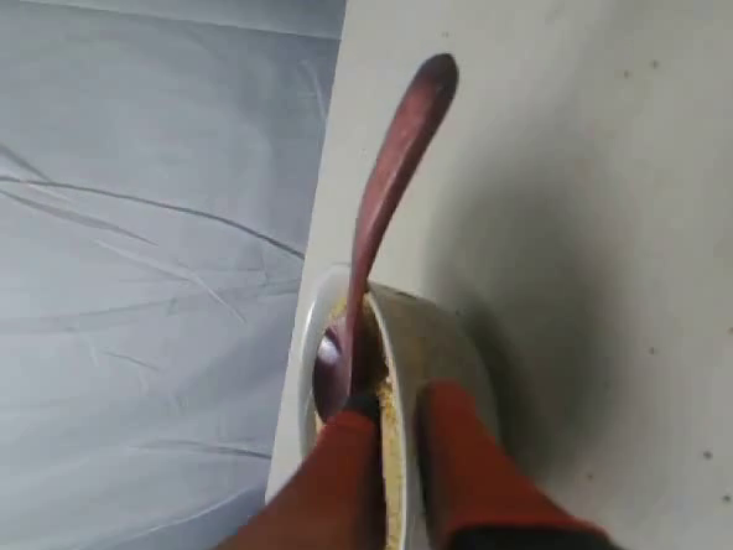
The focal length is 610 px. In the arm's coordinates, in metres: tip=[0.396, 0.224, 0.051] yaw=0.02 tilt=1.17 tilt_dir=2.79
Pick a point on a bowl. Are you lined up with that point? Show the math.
Bowl: at (427, 347)
Spot straight below the gripper: (677, 412)
Gap right in the image ~ -0.059 m
Gap up in the image ~ 0.009 m
Image right, in the arm's axes = (cos(yaw), sin(yaw)) = (cos(0.02), sin(0.02)) = (1.000, 0.020)
Image up, in the arm's axes = (-sin(yaw), cos(yaw)) = (-0.020, 1.000)
Move = gap right * image right + gap up * image up = -0.059 * (1.000, 0.020) + 0.009 * (-0.020, 1.000) = (-0.059, 0.008) m
Target = tip + move = (0.396, 0.224) + (-0.059, 0.008) = (0.337, 0.232) m
Distance to move = sqrt((-0.059)**2 + 0.008**2) = 0.060 m
Lined up (within 0.02 m)? 0.060 >= 0.02, so no
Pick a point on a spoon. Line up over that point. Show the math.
Spoon: at (348, 353)
Spot straight below the gripper: (677, 412)
Gap right in the image ~ -0.101 m
Gap up in the image ~ 0.002 m
Image right, in the arm's axes = (cos(yaw), sin(yaw)) = (cos(0.02), sin(0.02)) = (1.000, 0.020)
Image up, in the arm's axes = (-sin(yaw), cos(yaw)) = (-0.020, 1.000)
Move = gap right * image right + gap up * image up = -0.101 * (1.000, 0.020) + 0.002 * (-0.020, 1.000) = (-0.101, 0.000) m
Target = tip + move = (0.396, 0.224) + (-0.101, 0.000) = (0.295, 0.224) m
Distance to move = sqrt((-0.101)**2 + 0.000**2) = 0.101 m
Already lined up (within 0.02 m)? 0.101 >= 0.02, so no
